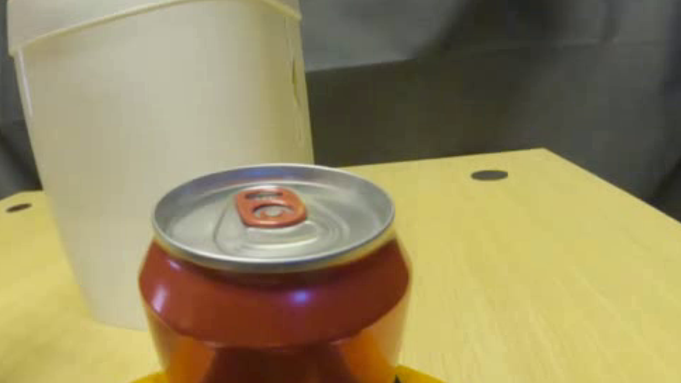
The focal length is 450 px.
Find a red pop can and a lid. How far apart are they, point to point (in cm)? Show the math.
Red pop can: pixel (273, 275), depth ~ 8.2 cm
Lid: pixel (266, 218), depth ~ 9.5 cm
Gap across the image ~ 1.1 cm
Depth gap = 9.5 - 8.2 = 1.3 cm
Straight-line distance = sqrt(gap across the image**2 + depth gap**2) = sqrt(1.1**2 + 1.3**2) = 1.7 cm
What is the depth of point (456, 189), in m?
0.57
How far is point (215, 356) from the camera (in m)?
0.08
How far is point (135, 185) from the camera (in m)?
0.29
